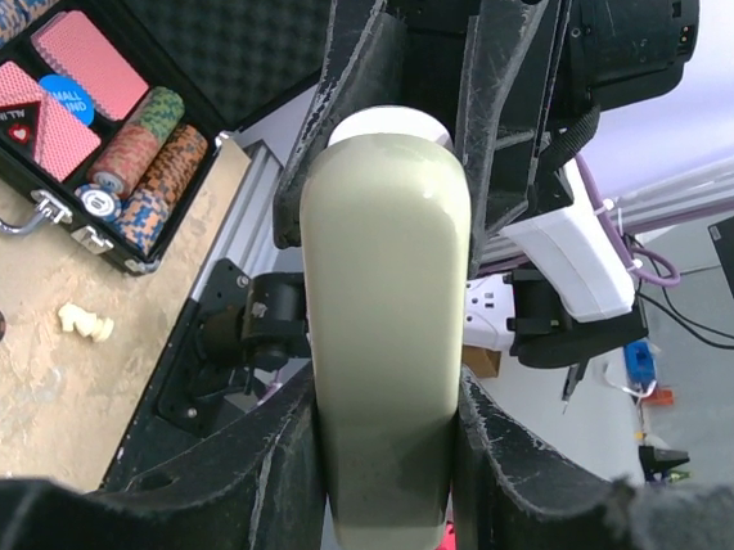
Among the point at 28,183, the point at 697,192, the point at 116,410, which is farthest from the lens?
the point at 697,192

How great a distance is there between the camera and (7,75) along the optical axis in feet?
1.587

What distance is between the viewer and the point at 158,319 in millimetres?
580

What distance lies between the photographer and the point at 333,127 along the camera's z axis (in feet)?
0.419

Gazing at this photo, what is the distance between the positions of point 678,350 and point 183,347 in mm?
2716

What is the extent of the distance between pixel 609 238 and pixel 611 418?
2324mm

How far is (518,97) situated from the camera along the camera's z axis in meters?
0.163

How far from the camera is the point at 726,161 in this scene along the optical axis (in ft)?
2.248

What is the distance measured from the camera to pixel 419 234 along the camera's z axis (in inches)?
3.39

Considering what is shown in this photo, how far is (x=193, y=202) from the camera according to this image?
2.173 feet

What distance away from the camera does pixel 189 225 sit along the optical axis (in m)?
0.647

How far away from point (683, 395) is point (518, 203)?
281.3cm

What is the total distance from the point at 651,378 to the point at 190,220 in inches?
99.57

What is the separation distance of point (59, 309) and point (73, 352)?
39 millimetres

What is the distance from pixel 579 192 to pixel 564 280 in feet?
0.324

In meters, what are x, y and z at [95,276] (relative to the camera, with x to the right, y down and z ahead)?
(-0.248, 0.002, 0.532)

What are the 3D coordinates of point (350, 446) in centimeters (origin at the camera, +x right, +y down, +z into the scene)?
(-0.2, 2.7, 8.7)

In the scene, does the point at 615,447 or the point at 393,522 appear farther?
the point at 615,447

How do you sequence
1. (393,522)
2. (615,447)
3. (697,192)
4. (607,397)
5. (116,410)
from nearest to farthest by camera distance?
(393,522) < (116,410) < (697,192) < (615,447) < (607,397)

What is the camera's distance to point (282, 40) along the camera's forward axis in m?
0.626

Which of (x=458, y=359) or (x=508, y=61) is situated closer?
(x=458, y=359)

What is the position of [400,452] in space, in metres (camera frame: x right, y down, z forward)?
(0.007, 0.035, 0.109)

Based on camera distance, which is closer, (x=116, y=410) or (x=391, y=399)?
(x=391, y=399)
